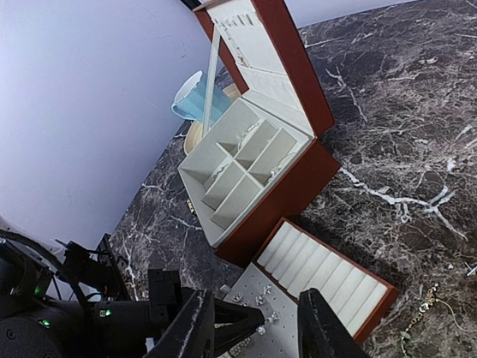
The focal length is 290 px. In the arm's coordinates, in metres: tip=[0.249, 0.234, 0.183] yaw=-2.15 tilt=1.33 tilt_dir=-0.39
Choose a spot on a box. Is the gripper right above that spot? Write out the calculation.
Box: at (261, 164)
Spot straight below the gripper: (393, 340)
Gap right in the picture: about -0.109 m
Gap up in the picture: about 0.249 m
Picture right, in the arm's axes = (cos(yaw), sin(yaw)) = (cos(-2.15), sin(-2.15)) = (-0.547, -0.837)
Picture up, in the arm's axes = (-sin(yaw), cos(yaw)) = (0.837, -0.547)
Move = gap right * picture right + gap up * picture up = -0.109 * (-0.547, -0.837) + 0.249 * (0.837, -0.547) = (0.268, -0.045) m
Target = tip + move = (0.249, 0.234) + (0.268, -0.045) = (0.517, 0.189) m
Distance to move = sqrt(0.268^2 + (-0.045)^2) = 0.272 m
Lined up (within 0.02 m)? 0.272 >= 0.02, so no
